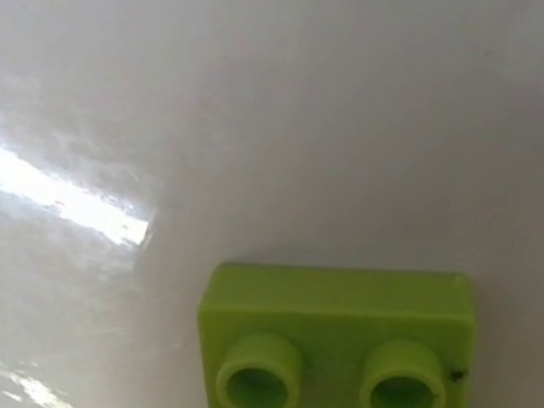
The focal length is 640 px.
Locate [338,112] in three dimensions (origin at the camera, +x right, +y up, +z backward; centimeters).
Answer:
(0.7, 1.0, -6.9)

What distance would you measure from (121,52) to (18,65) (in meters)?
0.01

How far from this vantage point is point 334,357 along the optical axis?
7.1 cm

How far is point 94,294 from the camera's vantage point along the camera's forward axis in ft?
0.28

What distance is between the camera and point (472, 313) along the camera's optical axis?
0.07 metres

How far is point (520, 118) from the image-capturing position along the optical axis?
0.07 metres

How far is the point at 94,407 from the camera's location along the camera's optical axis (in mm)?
94

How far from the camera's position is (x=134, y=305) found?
85mm

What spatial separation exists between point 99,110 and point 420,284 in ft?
0.14

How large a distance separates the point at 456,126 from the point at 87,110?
0.04 meters

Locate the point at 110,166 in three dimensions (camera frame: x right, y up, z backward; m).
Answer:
(-0.019, 0.004, -0.076)

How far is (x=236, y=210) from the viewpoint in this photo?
0.249 feet

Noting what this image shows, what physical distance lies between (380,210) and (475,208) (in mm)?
11

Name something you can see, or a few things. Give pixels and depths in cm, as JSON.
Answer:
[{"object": "long lime green brick", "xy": [336, 341], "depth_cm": 7.1}]

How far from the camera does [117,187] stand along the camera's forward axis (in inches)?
3.04
